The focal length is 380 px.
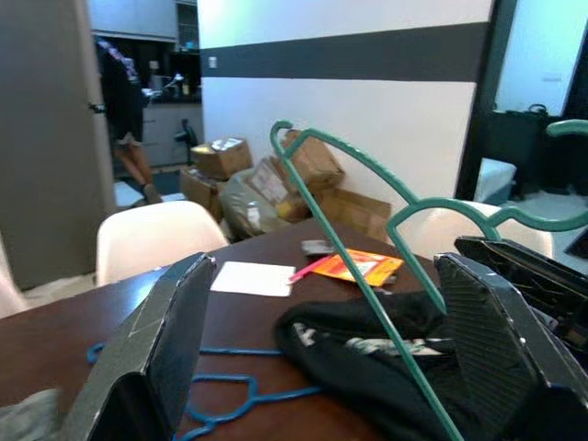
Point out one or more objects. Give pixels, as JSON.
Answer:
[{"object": "person", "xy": [124, 102]}]

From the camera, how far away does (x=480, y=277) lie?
0.090 metres

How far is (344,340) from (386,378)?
7.0 centimetres

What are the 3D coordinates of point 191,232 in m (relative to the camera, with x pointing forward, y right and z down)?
(0.895, -0.244, 0.029)

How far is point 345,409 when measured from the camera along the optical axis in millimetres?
411

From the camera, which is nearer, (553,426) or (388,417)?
(553,426)

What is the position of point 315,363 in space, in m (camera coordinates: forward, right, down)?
(0.437, 0.025, 0.167)

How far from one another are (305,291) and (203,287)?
55.4 cm

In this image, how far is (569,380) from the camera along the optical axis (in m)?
0.064

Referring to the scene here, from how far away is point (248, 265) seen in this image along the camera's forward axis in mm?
725

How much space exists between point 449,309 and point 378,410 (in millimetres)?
331

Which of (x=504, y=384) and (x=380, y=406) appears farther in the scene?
(x=380, y=406)

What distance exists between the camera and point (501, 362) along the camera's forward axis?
0.076m

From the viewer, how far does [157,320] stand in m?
0.076

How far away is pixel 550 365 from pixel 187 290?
0.075 metres

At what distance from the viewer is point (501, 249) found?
208 mm

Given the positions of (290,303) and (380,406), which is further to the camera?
(290,303)

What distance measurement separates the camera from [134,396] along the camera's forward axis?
0.220ft
